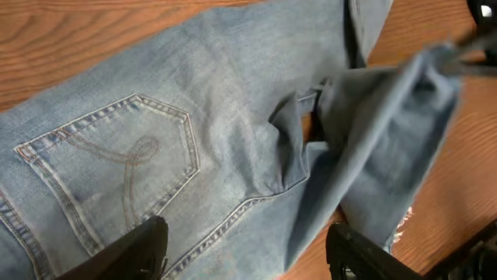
For horizontal centring in the image, the back pocket has to move to the right.
For the jeans at (x=163, y=136) to be centred across the width of the image, it must move to the right.
